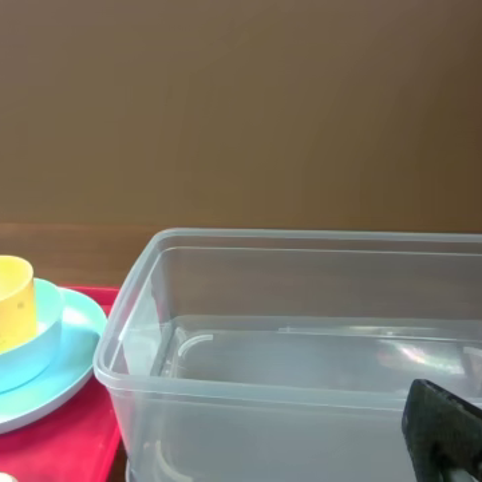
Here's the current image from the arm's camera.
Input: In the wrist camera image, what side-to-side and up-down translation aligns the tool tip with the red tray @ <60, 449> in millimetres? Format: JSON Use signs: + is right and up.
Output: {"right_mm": -94, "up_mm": -185}
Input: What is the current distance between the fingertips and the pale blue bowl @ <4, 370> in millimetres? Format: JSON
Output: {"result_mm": 269}
